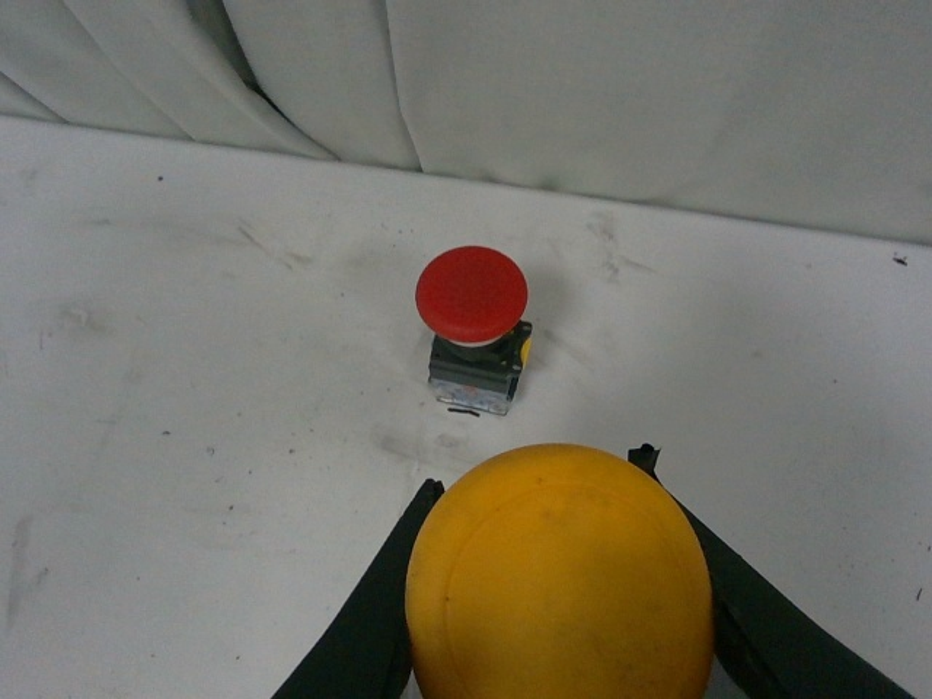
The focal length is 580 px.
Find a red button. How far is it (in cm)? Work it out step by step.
Position in the image: (471, 294)
Opposite edges: (415, 294), (526, 294)
Span in the image = 526 − 415 = 111 px
True span ≈ 3.8 cm
Distance = focal length × true span ÷ span in the image = 580 × 3.8 ÷ 111 = 19.9 cm
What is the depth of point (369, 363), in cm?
27.1
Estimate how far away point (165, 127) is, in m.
0.329
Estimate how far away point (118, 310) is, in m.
0.293
